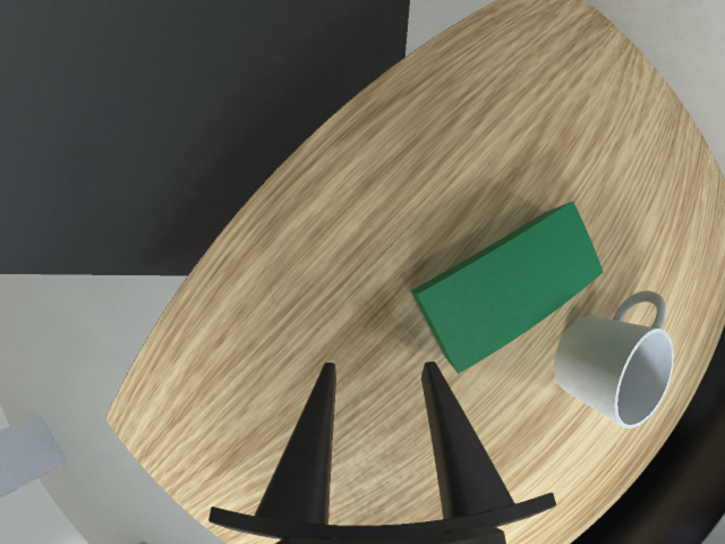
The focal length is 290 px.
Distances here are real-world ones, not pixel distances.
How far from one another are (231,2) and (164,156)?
29.7 centimetres

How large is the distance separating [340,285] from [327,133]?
5.28 inches

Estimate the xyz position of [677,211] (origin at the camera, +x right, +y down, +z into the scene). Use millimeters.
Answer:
(411, -79, 205)

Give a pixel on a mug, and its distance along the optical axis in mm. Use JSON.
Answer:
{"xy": [606, 357], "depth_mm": 151}

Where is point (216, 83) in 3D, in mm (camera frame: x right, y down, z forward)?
(-255, -330, 384)

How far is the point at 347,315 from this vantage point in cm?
23.1

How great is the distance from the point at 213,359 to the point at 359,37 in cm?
73.7

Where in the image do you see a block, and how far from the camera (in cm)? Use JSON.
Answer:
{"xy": [509, 286], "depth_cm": 17.9}

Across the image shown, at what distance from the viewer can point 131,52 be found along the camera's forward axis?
213 millimetres

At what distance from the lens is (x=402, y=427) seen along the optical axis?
226 mm

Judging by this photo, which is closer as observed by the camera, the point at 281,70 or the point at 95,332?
the point at 281,70

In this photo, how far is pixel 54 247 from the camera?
11.63 inches

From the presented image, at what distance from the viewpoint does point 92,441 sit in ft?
3.235

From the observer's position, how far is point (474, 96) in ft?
0.742

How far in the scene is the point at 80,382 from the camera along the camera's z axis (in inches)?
38.90

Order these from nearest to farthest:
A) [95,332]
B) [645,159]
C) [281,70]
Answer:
[645,159], [281,70], [95,332]

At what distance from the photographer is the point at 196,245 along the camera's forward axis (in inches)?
28.58

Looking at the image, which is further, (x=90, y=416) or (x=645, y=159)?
(x=90, y=416)

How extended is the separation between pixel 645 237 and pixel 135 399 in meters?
0.620
